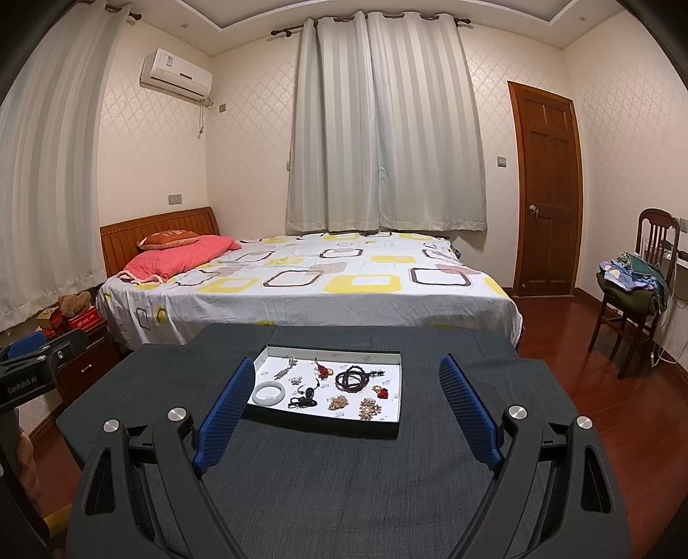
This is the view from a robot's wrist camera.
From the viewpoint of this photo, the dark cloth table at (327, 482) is 30.2 cm away.
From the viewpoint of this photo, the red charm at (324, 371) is 55.0 cm away.
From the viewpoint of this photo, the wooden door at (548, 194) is 177.1 cm away.
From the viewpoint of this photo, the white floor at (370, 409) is 43.6 cm away.
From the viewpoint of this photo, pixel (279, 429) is 40.3 cm away.
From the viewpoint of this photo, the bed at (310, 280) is 101.3 cm away.
